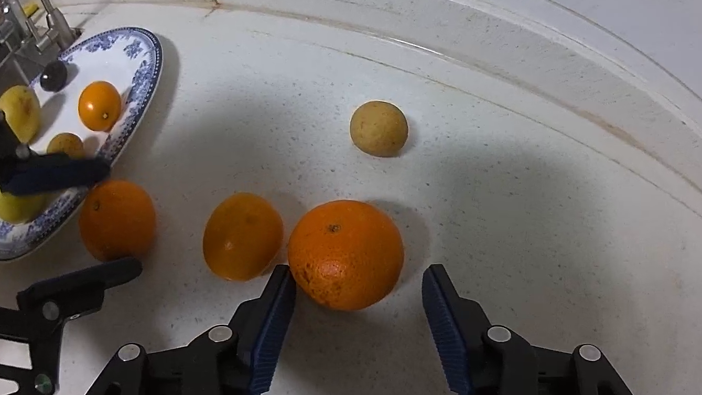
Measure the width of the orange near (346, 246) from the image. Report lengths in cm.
3.9 cm
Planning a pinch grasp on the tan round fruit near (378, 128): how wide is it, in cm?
2.7 cm
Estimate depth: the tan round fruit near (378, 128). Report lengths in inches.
5.6 in
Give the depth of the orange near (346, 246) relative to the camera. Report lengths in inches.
4.0 in
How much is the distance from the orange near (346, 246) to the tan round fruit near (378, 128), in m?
0.061 m
